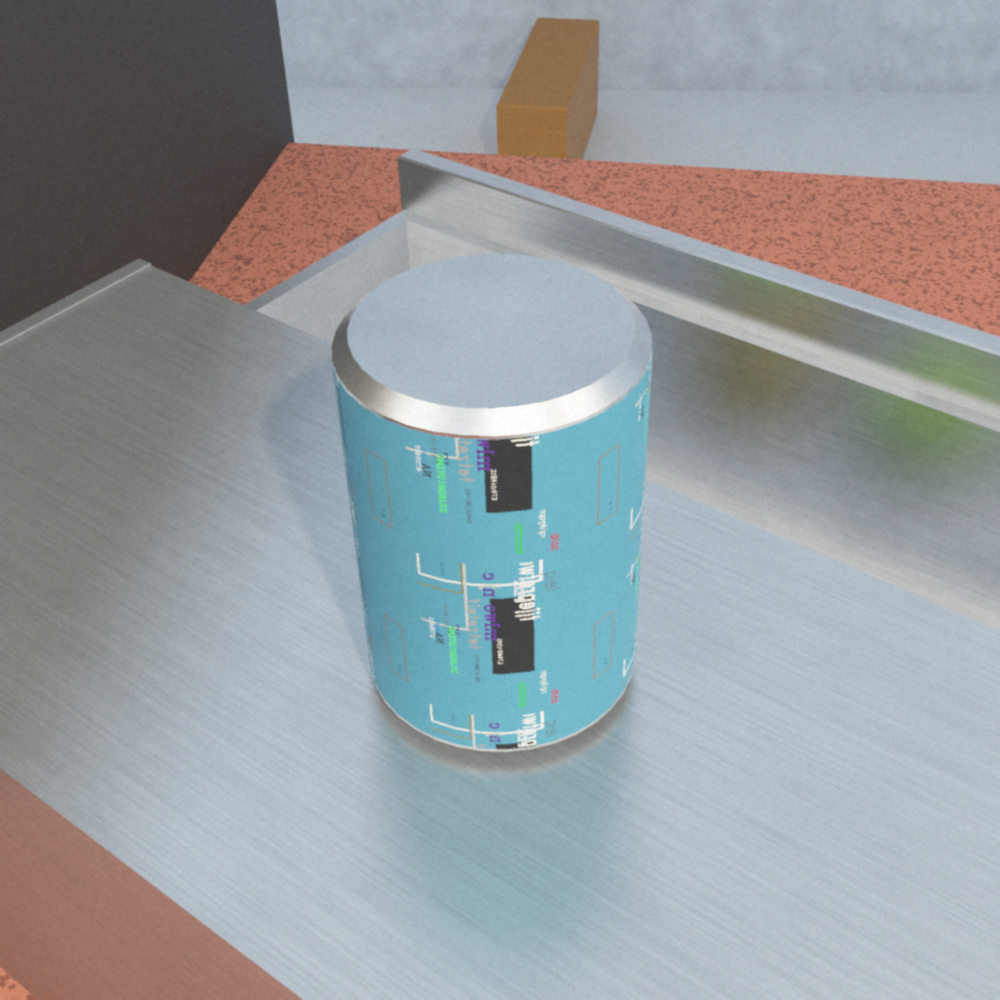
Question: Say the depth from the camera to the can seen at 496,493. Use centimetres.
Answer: 29 cm

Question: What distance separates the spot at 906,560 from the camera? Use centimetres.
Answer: 57 cm

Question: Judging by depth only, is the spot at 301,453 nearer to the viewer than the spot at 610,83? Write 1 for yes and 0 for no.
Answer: 1

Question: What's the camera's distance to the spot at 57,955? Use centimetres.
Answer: 42 cm

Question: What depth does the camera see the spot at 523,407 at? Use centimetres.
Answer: 28 cm

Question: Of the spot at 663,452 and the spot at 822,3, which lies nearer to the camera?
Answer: the spot at 663,452

